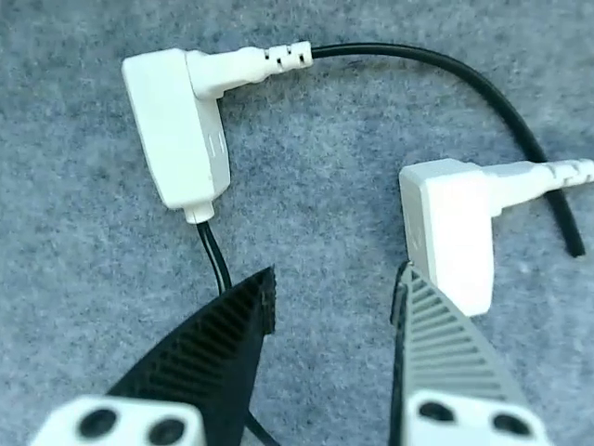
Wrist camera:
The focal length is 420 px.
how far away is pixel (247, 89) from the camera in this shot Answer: The z-distance from the camera to pixel (247, 89) is 15.4 centimeters.
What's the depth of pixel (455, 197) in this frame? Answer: The depth of pixel (455, 197) is 12.9 centimeters.
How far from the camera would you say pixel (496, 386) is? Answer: Measured from the camera, pixel (496, 386) is 8.1 centimeters away.
